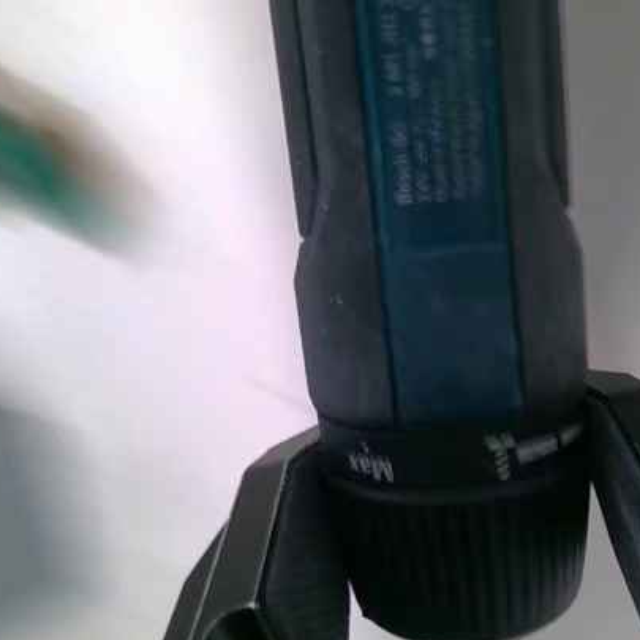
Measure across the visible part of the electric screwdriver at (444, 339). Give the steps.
True size ~ 3.4 cm
Edges: (304, 352), (583, 328)
Size in pixels = sqrt((583 - 304)**2 + (352 - 328)**2) = 280 px
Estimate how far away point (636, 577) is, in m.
0.07
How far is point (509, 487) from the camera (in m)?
0.07
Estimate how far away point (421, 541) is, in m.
0.08
